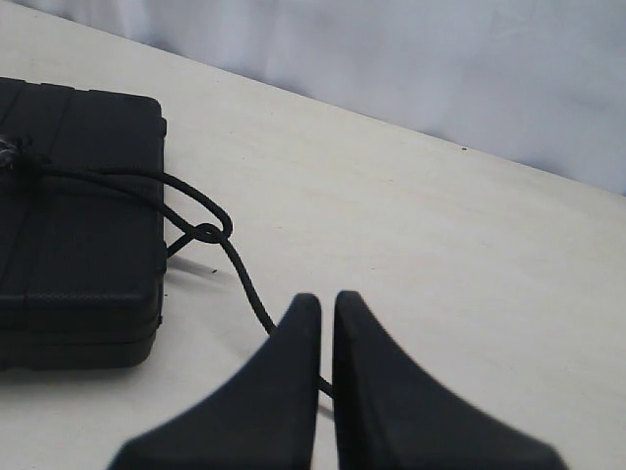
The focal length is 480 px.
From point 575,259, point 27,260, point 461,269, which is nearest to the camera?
point 27,260

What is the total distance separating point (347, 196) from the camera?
0.514m

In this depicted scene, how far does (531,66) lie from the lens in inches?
24.92

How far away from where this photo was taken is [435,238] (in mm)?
498

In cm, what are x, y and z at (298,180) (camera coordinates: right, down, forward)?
(-1.6, -5.8, 51.3)

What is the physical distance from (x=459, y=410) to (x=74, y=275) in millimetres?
236

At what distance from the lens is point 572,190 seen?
0.696 metres

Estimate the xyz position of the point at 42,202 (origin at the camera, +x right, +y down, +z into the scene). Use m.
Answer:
(-0.160, -0.019, 0.289)

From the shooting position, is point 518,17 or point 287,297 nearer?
point 287,297

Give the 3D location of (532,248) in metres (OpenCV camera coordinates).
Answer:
(0.240, 0.014, 0.535)

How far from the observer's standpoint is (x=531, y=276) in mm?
491

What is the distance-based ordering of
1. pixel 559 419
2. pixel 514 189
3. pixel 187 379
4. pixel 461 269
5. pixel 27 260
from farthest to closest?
pixel 514 189 > pixel 461 269 > pixel 559 419 > pixel 187 379 > pixel 27 260

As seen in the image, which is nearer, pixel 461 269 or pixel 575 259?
pixel 461 269

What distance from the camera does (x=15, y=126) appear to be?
33.7cm

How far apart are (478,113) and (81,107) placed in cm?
51.7

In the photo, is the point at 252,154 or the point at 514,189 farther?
the point at 514,189

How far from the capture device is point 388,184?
0.561m

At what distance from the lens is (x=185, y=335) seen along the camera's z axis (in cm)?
32.4

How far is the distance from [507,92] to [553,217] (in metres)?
0.182

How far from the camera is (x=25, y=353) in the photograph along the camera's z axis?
258 millimetres

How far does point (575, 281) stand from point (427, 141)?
280 mm

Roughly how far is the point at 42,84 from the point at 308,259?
0.850 feet

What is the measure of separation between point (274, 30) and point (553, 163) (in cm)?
44.2
